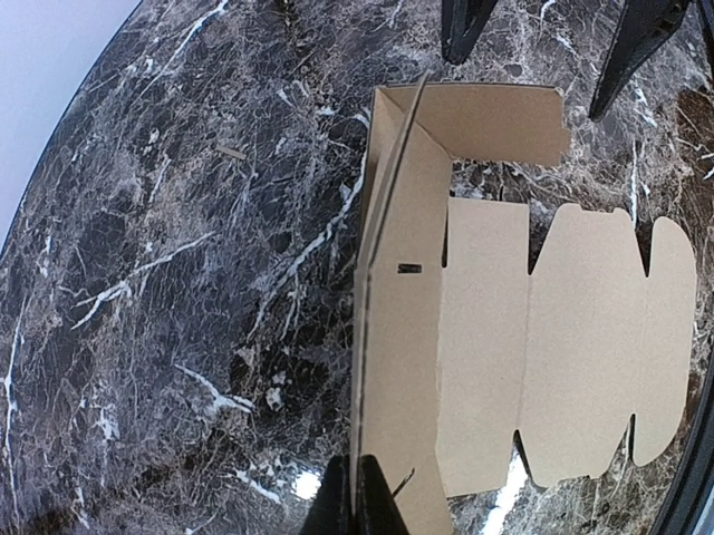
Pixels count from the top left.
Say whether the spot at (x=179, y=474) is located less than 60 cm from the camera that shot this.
yep
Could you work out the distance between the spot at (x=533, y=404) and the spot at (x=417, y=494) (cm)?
about 10.4 cm
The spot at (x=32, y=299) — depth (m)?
about 0.299 m
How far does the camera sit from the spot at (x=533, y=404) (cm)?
about 22.8 cm
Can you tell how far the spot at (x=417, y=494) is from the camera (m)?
about 0.181 m
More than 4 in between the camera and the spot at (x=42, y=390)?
yep
